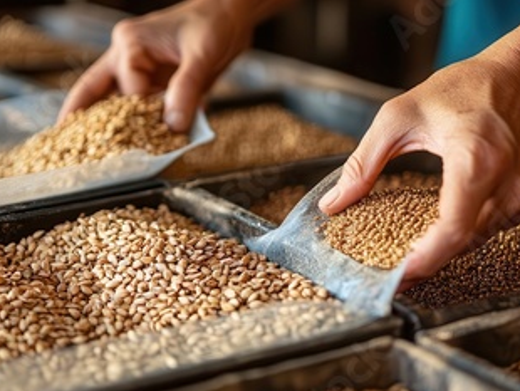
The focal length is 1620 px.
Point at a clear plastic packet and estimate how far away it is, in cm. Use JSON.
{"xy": [324, 259], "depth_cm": 88.2}
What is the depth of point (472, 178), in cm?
82.0
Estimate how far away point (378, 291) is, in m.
0.827
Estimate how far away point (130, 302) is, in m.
0.873
